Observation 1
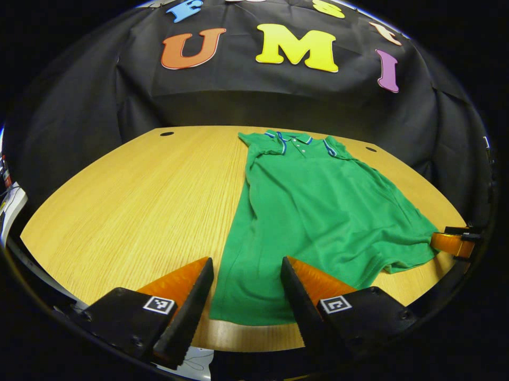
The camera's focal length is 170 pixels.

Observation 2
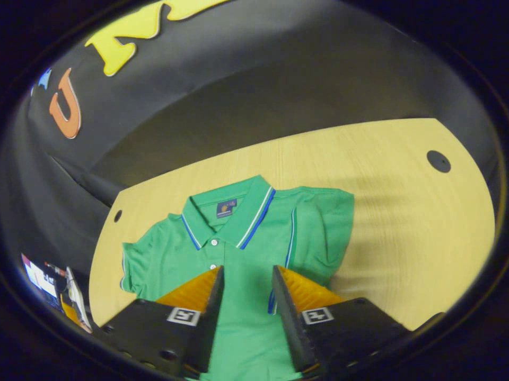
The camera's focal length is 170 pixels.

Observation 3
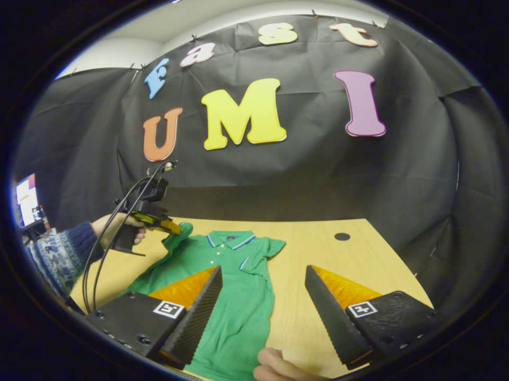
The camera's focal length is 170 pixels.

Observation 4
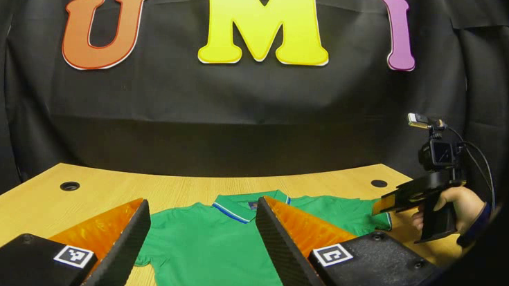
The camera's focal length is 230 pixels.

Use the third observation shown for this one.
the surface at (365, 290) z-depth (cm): 7.7
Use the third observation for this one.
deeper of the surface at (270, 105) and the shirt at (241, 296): surface at (270, 105)
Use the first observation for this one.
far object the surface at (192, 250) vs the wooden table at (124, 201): wooden table at (124, 201)
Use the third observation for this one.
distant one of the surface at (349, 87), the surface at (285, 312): surface at (349, 87)
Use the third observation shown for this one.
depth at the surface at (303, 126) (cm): 53.7
